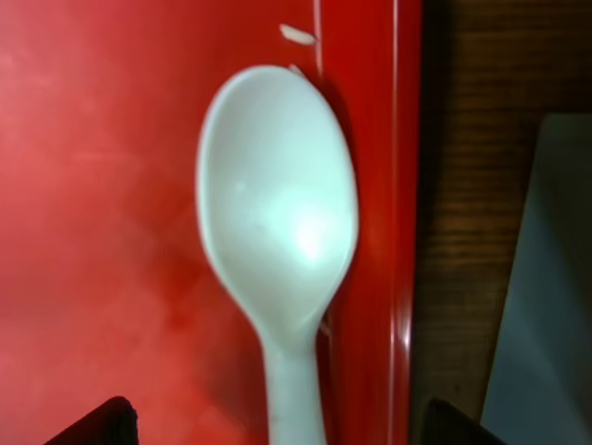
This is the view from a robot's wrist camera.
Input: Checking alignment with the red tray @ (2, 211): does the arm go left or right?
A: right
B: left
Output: B
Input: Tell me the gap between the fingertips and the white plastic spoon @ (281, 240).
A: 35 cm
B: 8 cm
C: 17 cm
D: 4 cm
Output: D
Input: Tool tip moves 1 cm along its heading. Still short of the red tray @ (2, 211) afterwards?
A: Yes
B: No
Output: A
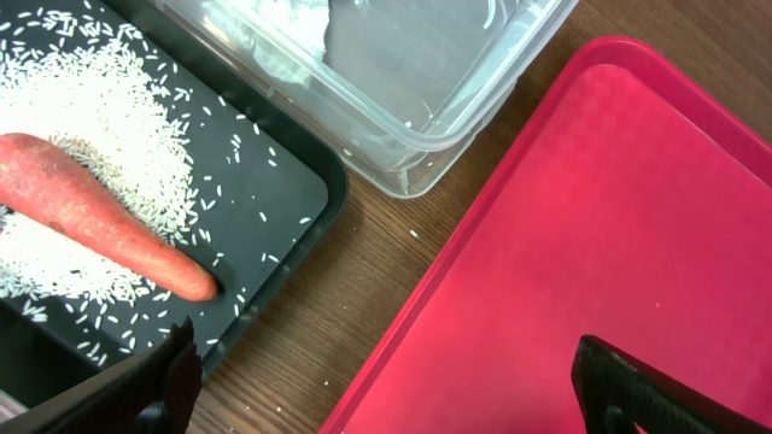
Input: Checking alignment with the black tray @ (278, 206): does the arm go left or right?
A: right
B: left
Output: B
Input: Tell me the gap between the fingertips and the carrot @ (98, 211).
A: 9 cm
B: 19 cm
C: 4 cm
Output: B
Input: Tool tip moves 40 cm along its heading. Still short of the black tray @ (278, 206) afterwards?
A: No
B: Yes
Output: A
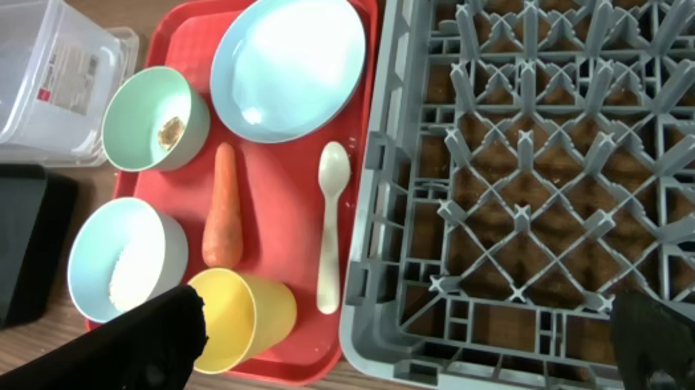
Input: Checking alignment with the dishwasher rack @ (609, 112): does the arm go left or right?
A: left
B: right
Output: B
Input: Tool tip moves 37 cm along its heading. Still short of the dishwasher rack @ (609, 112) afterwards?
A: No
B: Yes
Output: A
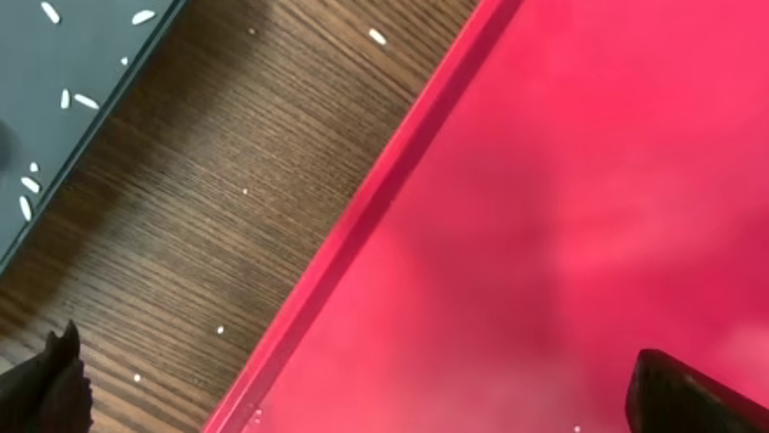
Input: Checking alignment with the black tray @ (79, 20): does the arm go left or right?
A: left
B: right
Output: A
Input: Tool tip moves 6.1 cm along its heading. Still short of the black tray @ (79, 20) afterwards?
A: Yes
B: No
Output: A
